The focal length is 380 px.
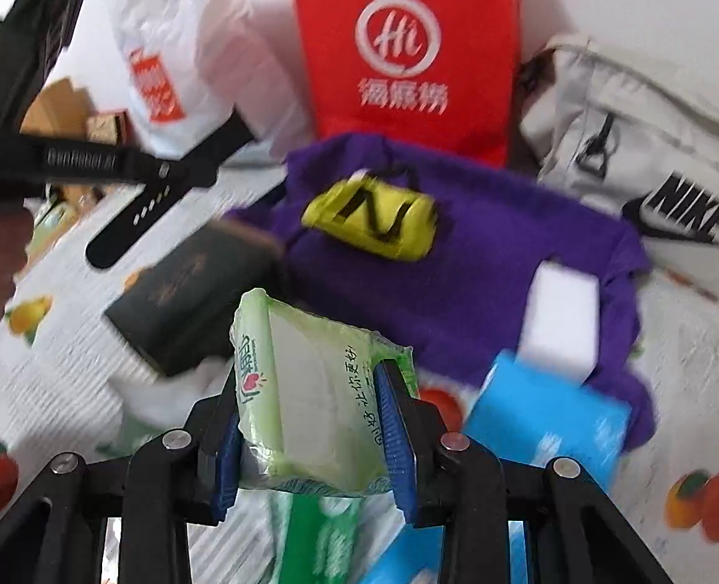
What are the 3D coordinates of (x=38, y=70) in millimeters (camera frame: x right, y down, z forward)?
(-142, -100, 103)

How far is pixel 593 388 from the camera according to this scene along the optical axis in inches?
7.99

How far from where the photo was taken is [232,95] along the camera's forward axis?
1.198 feet

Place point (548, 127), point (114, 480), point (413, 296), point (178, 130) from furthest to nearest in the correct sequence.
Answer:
point (178, 130) > point (548, 127) > point (413, 296) > point (114, 480)

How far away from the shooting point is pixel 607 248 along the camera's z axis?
0.297 meters

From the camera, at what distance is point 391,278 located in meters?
0.306

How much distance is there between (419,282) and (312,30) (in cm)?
28.9

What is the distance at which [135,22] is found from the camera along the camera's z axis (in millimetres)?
290

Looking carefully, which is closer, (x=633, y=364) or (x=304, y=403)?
(x=304, y=403)

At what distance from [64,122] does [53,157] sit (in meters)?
0.888

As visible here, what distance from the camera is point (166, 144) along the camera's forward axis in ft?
1.447

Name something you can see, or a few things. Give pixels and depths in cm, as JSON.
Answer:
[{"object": "bench", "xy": [73, 370], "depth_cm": 25.8}, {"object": "darker green pack", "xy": [302, 562], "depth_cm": 16.4}, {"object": "yellow pouch", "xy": [370, 216], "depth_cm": 33.6}, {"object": "purple cloth", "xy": [463, 253], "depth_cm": 32.1}, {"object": "white foam block", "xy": [562, 321], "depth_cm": 22.9}]

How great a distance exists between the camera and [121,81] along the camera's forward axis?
24.23 inches

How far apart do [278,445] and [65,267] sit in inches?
16.69

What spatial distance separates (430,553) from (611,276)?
0.244 meters

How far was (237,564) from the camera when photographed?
16.9 centimetres

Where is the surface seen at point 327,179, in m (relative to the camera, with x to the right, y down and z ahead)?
(-0.033, -0.119, 0.393)

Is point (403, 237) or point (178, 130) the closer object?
point (403, 237)
